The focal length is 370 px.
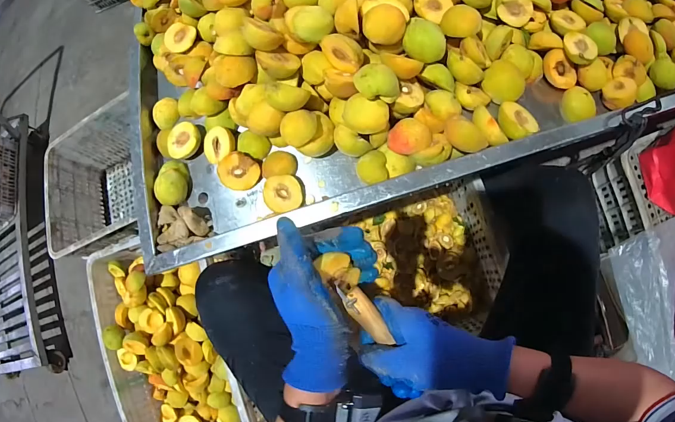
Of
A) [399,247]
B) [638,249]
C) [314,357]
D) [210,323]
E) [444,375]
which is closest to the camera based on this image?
[444,375]

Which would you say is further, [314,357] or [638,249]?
[638,249]

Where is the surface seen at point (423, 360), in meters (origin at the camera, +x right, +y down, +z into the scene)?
(0.072, 0.126, 0.286)

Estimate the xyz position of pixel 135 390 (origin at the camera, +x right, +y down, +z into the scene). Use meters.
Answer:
(-0.523, 0.461, 0.758)

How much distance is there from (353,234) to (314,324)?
0.296 feet

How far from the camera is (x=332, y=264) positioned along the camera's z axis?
1.087 ft

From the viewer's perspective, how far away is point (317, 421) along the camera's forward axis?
0.975ft

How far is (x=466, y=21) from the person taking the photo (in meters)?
0.45

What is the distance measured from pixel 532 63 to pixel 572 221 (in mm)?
273

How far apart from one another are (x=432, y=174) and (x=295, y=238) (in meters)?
0.24

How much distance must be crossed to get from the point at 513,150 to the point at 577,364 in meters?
0.30

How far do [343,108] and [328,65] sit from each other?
2.88 inches

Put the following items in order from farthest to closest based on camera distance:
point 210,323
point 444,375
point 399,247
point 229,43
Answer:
point 399,247
point 229,43
point 210,323
point 444,375

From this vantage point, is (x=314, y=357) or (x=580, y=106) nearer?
(x=314, y=357)

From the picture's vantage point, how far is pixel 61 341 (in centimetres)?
108.8

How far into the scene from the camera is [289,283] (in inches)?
11.85

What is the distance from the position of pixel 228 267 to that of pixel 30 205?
5.226ft

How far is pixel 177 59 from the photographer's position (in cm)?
57.9

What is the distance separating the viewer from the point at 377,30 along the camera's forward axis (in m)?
0.44

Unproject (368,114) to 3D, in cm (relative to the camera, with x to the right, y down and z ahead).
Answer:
(4.1, -12.6, 46.8)

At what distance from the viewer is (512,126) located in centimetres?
46.6

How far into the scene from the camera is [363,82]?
0.45 meters

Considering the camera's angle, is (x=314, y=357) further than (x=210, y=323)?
No
